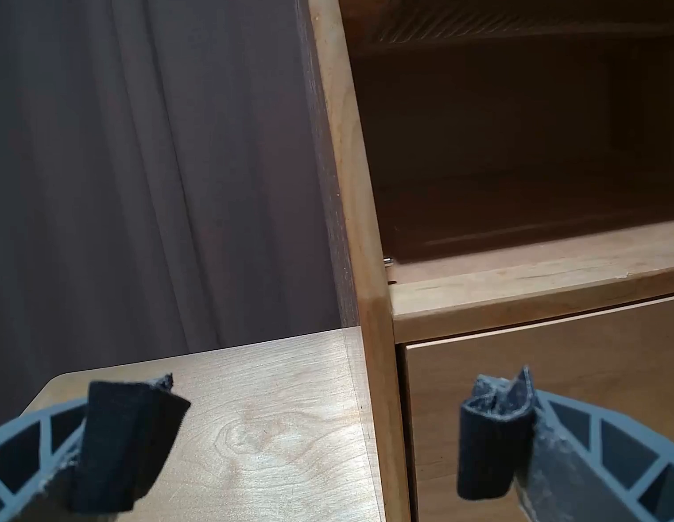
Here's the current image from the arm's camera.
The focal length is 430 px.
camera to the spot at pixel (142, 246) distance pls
104.9 cm.
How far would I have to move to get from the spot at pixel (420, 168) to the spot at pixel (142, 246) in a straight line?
78.6 cm.
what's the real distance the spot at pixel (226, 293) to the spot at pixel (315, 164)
40.5 cm.
